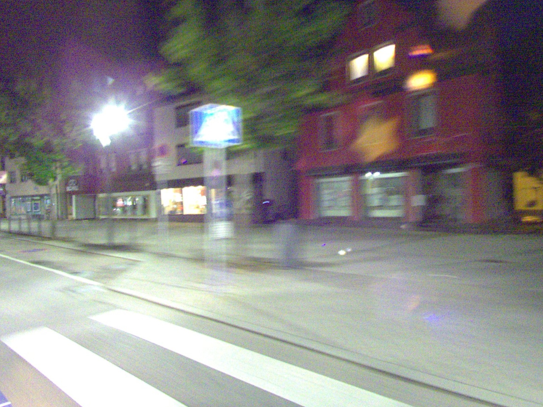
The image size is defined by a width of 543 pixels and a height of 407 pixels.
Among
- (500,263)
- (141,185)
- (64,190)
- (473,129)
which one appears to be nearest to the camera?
(500,263)

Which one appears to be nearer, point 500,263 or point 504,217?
point 500,263

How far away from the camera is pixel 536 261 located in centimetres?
878

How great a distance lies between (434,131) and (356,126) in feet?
12.0

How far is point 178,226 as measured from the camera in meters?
22.4

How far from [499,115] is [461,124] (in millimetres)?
6391

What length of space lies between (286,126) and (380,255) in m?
4.82

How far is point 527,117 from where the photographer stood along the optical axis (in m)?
25.1

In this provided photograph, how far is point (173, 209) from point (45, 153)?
1188cm

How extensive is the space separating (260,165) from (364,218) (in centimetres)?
738

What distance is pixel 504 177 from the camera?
1934 centimetres

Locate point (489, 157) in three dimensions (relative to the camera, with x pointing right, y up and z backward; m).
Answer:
(8.80, 1.83, -14.66)

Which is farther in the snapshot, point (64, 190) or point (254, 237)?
point (64, 190)

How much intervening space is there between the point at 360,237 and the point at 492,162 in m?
6.21

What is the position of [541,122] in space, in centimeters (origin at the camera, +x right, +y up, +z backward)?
(1454, 425, -1972)

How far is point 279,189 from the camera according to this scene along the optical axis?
23473mm

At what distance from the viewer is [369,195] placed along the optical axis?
17.7 m

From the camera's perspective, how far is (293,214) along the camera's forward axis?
991 inches

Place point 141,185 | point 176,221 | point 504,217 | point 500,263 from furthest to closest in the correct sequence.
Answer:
point 141,185 > point 176,221 > point 504,217 > point 500,263

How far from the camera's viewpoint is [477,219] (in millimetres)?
14022

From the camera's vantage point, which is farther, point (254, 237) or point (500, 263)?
point (254, 237)

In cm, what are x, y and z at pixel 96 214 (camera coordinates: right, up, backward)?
(-1582, -94, -3066)

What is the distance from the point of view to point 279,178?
2351 cm
